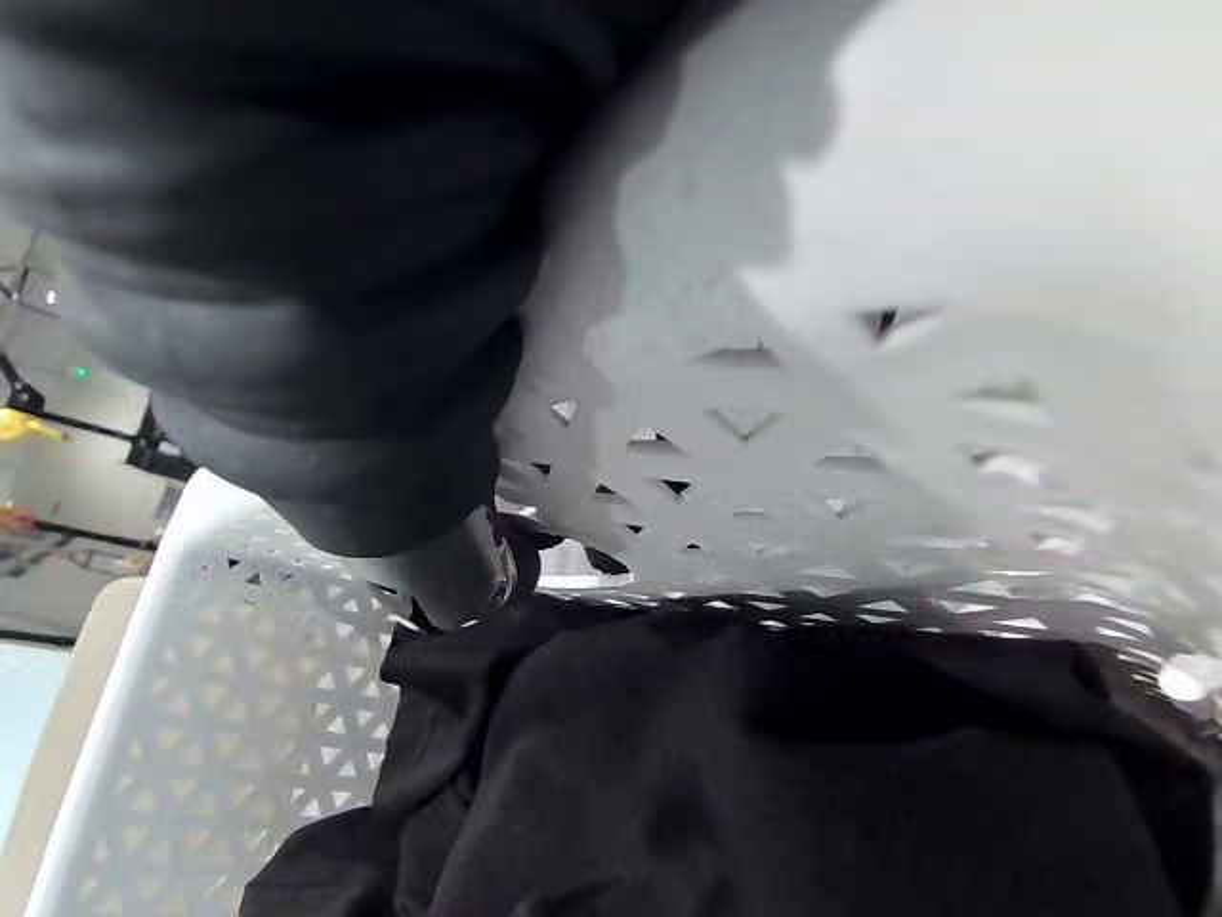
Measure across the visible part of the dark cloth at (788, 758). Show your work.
Real size ~ 16.8 cm
Endpoints: (386, 758), (1188, 758)
Size in pixels = 1188 - 386 = 802 px
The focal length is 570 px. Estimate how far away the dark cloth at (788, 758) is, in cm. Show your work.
Distance = focal length * real size / size in pixels = 570 * 16.8 / 802 = 11.9 cm
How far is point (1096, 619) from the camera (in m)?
0.09
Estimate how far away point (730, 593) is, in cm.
11.5
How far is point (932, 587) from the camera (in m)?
0.10
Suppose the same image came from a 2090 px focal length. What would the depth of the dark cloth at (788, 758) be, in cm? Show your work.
Distance = focal length * real size / size in pixels = 2090 * 16.8 / 802 = 43.8 cm
